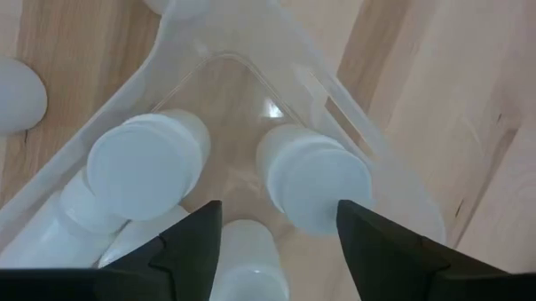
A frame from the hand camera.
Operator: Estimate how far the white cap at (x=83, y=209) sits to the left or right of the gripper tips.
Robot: Left: 92 millimeters.
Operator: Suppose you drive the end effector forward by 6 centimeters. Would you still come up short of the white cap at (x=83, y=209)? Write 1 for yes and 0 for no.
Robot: 0
